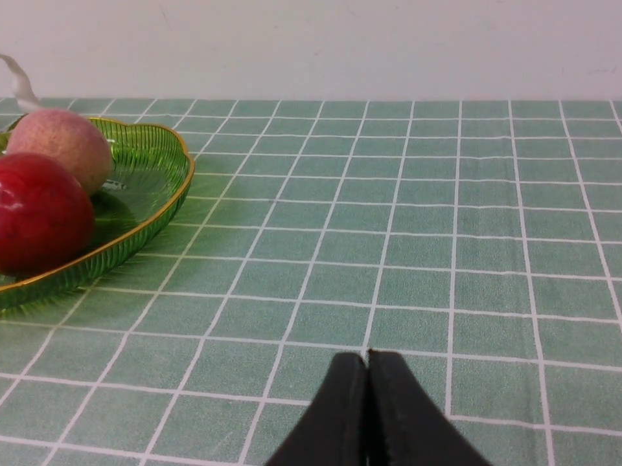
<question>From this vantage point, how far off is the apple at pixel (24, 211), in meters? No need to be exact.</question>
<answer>0.37 m</answer>
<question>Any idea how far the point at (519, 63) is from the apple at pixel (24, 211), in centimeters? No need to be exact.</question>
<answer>45 cm</answer>
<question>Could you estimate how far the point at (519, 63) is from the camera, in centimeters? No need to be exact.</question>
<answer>56 cm</answer>
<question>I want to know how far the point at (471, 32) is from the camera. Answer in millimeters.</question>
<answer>553 mm</answer>
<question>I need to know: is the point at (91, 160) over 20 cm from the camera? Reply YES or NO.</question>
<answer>YES</answer>
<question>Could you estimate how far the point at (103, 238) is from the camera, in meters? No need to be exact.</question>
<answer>0.44 m</answer>
